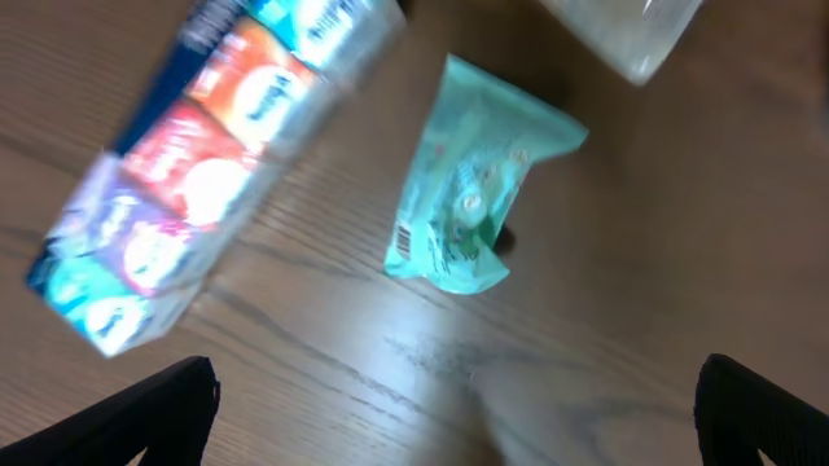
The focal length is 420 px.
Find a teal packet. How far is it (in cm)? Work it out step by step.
Position in the image: (496, 131)
Opposite edges: (425, 277), (520, 90)
Size in the image = sqrt((520 - 425)^2 + (277 - 90)^2) = 210 px
Physical size ≈ 11.4 cm
Depth = focal length * physical size / size in the image = 420 * 11.4 / 210 = 22.8 cm
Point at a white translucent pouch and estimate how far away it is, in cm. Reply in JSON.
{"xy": [631, 30], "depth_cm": 22.2}
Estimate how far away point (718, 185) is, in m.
0.24
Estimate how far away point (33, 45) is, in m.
0.28
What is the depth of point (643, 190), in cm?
24.5
